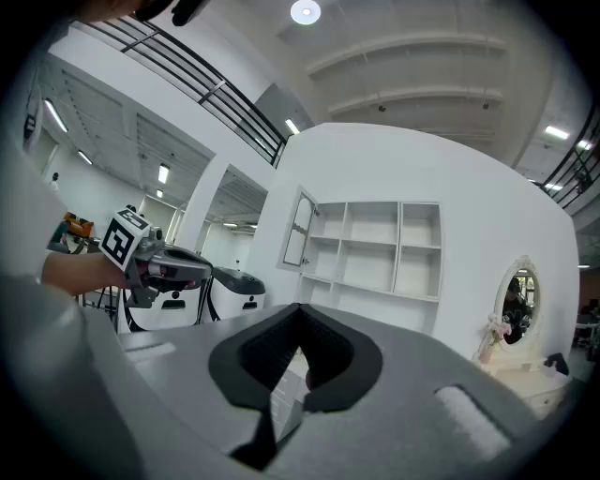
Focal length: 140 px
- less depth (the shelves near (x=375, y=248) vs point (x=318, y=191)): The shelves near (x=375, y=248).
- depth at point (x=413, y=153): 108cm.
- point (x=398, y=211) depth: 86cm.
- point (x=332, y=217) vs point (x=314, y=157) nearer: Point (x=332, y=217).
